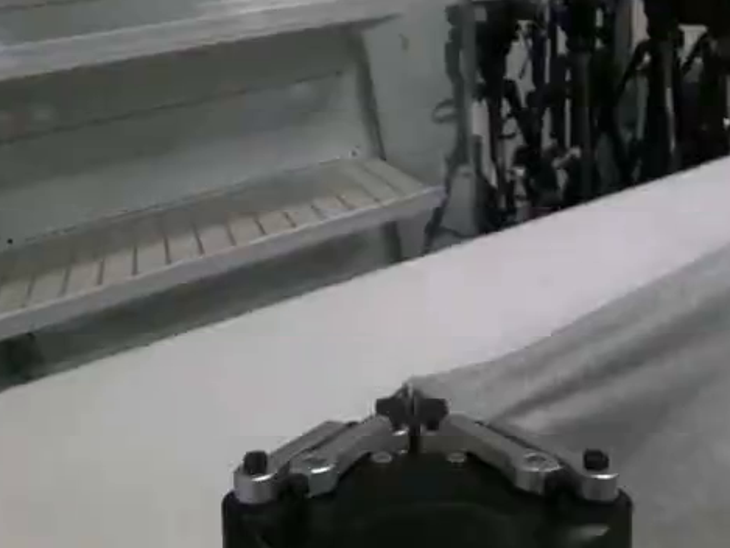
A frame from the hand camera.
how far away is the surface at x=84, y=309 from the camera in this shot From the viewpoint of this photo, the surface at x=84, y=309 is 33.9 inches away.
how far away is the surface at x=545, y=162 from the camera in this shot From the viewpoint of this photo, the surface at x=545, y=162 is 50.7 inches away.
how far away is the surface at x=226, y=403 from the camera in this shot From the viewpoint of this photo, the surface at x=226, y=403 is 17.3 inches away.
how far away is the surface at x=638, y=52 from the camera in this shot From the viewpoint of this photo, the surface at x=638, y=52 is 53.7 inches away.
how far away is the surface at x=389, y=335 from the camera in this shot From the viewpoint of this photo, the surface at x=389, y=335 is 19.4 inches away.
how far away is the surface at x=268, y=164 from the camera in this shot From the viewpoint of this photo, the surface at x=268, y=164 is 49.6 inches away.
